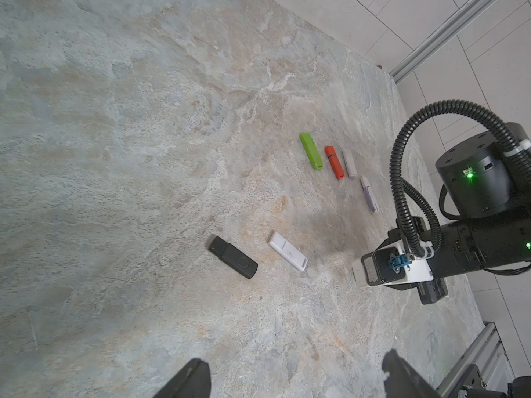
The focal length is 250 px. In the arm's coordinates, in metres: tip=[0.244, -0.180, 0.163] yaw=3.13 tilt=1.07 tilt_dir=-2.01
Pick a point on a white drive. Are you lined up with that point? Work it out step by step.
White drive: pixel (278, 243)
Where the gripper would land, going straight down: (188, 360)
Error right in the image ≈ 0.077 m
Error up in the image ≈ 0.112 m
Image right, in the arm's axes = (cos(yaw), sin(yaw)) = (cos(3.13), sin(3.13)) = (-1.000, 0.012)
Image up, in the arm's axes = (-sin(yaw), cos(yaw)) = (-0.012, -1.000)
Move = error right × image right + error up × image up = 0.077 × (-1.000, 0.012) + 0.112 × (-0.012, -1.000) = (-0.078, -0.111) m
Goal = tip + move = (0.244, -0.180) + (-0.078, -0.111) = (0.166, -0.291) m
Distance to move = √((-0.078)² + (-0.111)²) = 0.136 m
Lined up (within 0.02 m)? 0.136 ≥ 0.02, so no
